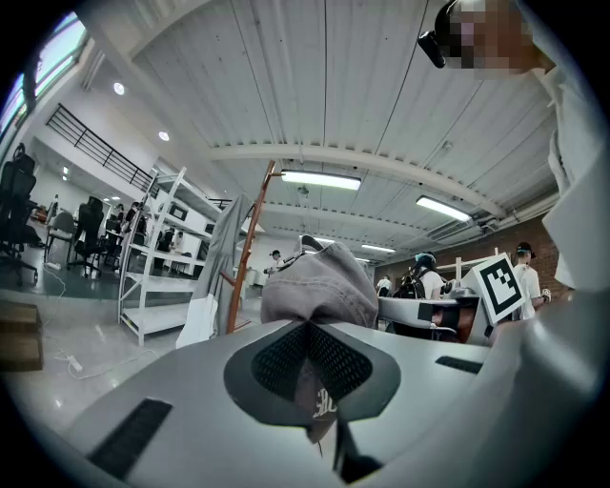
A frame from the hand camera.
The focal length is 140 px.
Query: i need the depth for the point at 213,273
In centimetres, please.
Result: 54.9 cm or so.
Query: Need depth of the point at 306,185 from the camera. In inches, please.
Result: It's roughly 111.4 in from the lens.
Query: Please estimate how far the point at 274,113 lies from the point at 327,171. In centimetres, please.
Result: About 123.9 cm.
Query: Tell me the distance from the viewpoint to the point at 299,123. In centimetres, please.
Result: Roughly 149.5 cm from the viewpoint.
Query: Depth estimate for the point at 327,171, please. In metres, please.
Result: Estimated at 2.315 m.
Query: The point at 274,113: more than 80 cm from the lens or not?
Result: yes
